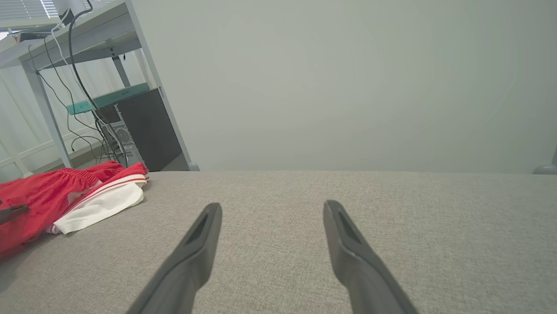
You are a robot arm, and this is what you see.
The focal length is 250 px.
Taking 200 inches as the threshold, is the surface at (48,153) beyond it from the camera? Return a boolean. False
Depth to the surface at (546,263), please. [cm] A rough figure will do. 17 centimeters
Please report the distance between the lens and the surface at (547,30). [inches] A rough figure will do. 17 inches
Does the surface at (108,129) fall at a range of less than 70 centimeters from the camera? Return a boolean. False
